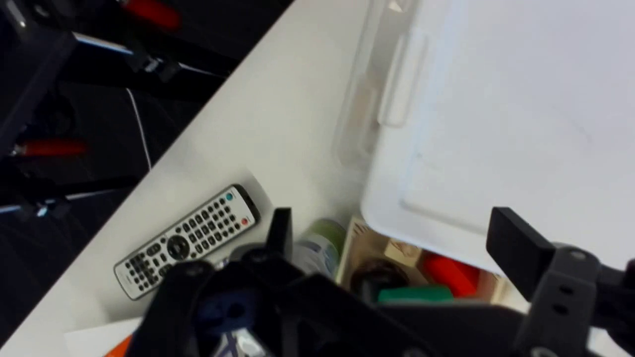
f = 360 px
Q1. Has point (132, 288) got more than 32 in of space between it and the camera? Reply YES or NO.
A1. NO

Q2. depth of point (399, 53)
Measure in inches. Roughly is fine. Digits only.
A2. 9

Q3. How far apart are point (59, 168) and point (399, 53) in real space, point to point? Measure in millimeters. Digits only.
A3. 1508

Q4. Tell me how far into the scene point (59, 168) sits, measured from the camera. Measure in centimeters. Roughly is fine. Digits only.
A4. 134

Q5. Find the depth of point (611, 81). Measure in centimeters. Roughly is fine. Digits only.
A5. 20

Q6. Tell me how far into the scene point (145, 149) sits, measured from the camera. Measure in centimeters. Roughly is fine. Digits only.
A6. 124

